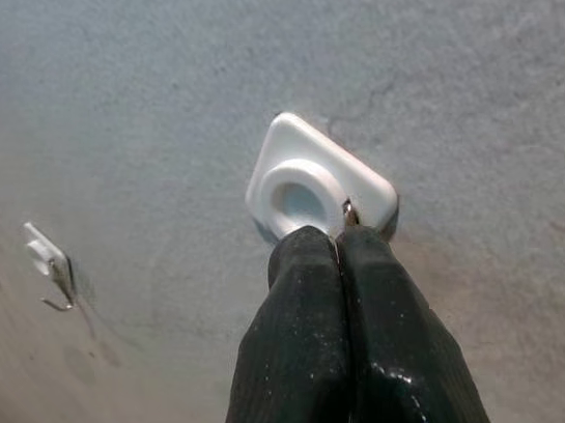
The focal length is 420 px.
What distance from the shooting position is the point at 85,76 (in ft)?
0.556

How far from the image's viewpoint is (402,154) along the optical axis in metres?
0.105

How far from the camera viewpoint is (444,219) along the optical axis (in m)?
0.105

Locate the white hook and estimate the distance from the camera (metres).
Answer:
(311,185), 0.117 metres

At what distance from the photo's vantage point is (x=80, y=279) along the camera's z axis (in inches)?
11.42

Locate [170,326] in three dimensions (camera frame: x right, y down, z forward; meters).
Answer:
(-0.063, 0.065, 0.237)

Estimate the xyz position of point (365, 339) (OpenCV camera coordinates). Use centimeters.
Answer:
(1.2, 1.9, 6.2)

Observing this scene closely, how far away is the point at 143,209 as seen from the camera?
19.2 cm

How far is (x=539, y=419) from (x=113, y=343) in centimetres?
28.7

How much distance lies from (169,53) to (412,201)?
8.9cm

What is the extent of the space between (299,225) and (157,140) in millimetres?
69

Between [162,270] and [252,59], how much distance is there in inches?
4.99

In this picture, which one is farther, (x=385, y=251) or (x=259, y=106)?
(x=259, y=106)

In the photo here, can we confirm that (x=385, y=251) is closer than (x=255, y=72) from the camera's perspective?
Yes

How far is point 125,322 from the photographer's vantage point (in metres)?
0.278

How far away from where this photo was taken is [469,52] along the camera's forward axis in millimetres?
86

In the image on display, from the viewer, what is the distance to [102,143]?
0.185 metres

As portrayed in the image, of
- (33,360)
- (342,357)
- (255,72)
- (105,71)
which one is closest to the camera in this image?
(342,357)
